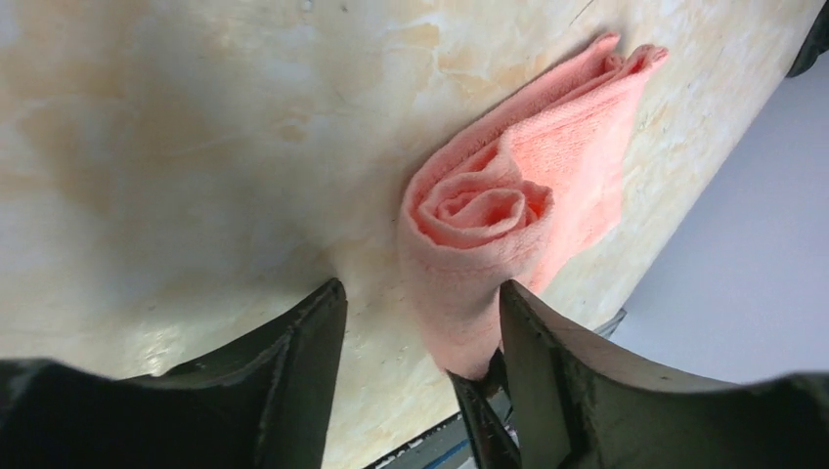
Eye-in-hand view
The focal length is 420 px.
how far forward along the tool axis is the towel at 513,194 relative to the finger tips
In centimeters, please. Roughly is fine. 2 centimeters
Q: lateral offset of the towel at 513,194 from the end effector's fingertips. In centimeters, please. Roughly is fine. right 3 centimeters
